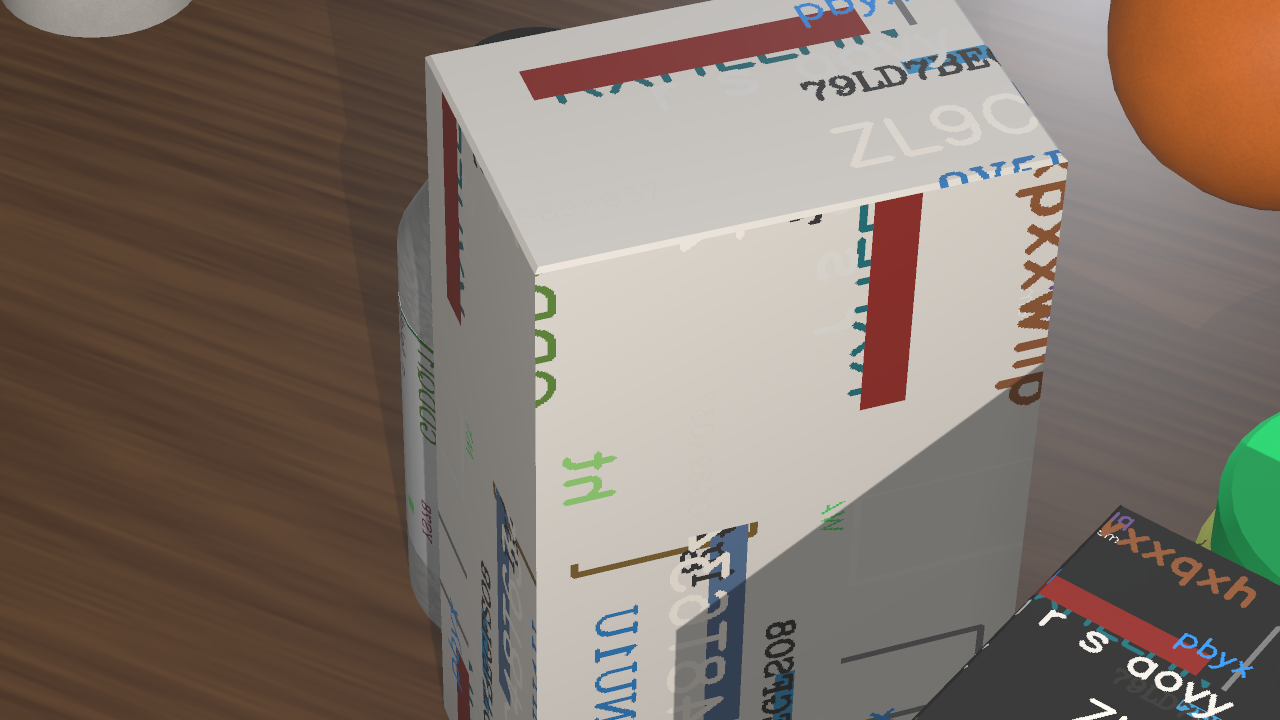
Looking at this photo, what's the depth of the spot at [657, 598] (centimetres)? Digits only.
64.1

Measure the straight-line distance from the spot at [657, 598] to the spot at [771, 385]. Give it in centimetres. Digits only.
4.9

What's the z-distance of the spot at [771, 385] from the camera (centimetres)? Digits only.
61.6

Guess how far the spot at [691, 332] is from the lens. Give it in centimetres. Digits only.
60.2

